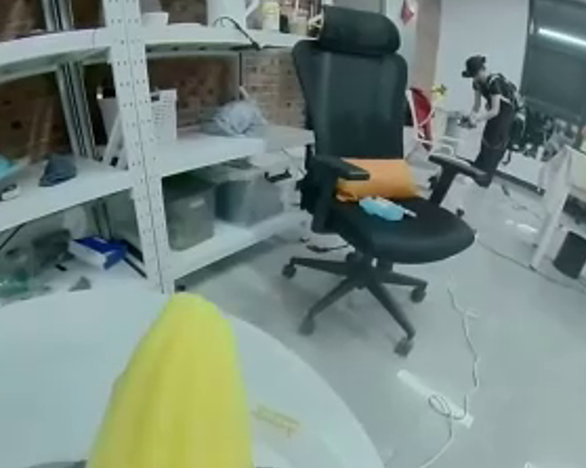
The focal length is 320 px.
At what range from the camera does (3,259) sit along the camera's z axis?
904 mm

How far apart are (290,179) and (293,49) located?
0.638 metres

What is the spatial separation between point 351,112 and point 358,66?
0.184m

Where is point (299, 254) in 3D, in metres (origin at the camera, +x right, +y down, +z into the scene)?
(0.034, 0.106, 1.692)

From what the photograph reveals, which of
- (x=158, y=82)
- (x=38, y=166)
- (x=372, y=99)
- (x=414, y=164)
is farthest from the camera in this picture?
(x=414, y=164)

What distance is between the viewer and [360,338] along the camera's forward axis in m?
1.196

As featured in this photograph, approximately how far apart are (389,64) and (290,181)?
0.683 meters

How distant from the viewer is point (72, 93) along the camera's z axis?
1140 millimetres

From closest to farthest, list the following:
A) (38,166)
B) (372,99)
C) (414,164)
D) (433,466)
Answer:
(433,466)
(38,166)
(372,99)
(414,164)

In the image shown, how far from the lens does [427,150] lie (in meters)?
2.390

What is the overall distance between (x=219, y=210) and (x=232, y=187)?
5.73 inches

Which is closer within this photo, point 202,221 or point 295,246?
point 202,221

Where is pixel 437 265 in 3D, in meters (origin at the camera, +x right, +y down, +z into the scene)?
(0.785, 0.143, 1.774)

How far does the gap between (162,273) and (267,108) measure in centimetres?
148.8

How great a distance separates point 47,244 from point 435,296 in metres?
1.767

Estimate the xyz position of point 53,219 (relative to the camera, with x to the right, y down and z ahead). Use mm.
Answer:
(-1038, -120, 1162)

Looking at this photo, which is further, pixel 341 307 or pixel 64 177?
pixel 341 307

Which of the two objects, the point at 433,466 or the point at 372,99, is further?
the point at 372,99

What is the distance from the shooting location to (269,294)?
53.41 inches

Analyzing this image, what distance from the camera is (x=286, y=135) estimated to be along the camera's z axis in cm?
146.9

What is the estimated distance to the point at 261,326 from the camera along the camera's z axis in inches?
46.31

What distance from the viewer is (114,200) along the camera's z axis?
54.96 inches

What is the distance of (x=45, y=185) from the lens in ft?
2.545
